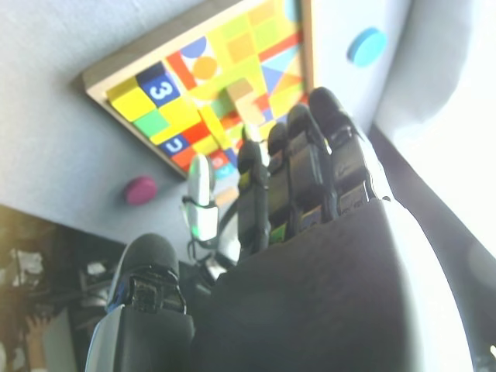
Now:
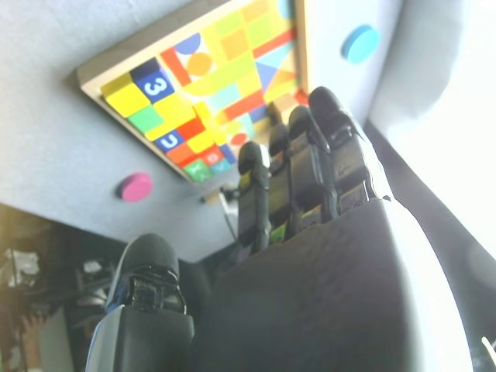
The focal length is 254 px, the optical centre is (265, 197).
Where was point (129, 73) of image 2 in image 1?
[134, 77]
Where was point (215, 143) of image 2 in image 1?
[219, 147]
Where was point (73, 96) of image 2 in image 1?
[78, 100]
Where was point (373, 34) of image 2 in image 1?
[380, 37]
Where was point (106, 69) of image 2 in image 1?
[112, 73]
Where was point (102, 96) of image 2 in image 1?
[108, 100]
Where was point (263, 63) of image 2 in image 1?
[269, 67]
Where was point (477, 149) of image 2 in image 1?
[485, 153]
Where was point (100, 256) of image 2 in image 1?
[103, 258]
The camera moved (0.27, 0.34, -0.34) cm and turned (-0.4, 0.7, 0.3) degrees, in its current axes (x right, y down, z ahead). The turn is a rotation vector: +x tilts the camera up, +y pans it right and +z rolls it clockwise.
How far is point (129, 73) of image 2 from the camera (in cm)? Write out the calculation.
Same point in image 1: (134, 77)
Lens distortion: small
With the camera's turn undone = (134, 77) rotated by (0.4, -0.7, -0.3) degrees = (129, 75)
Disparity in y = 75 - 73 = 2 px, too small to triangulate
Depth ≈ 23.7 cm
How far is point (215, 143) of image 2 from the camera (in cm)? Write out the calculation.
Same point in image 1: (219, 147)
Lens distortion: small
With the camera's turn undone = (219, 147) rotated by (0.4, -0.7, -0.3) degrees = (215, 145)
Disparity in y = 145 - 143 = 2 px, too small to triangulate
Depth ≈ 36.0 cm
